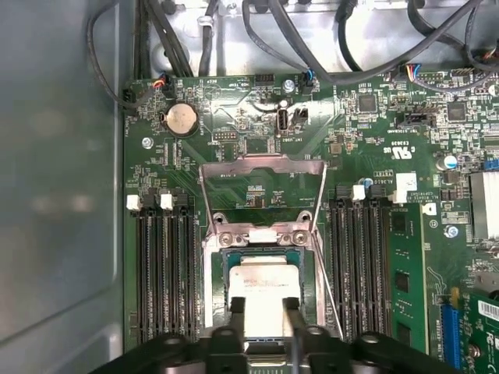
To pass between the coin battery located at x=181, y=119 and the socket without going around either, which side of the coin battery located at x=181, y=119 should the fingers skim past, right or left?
Right.
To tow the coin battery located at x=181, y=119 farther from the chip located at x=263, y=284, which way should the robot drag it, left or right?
Left.
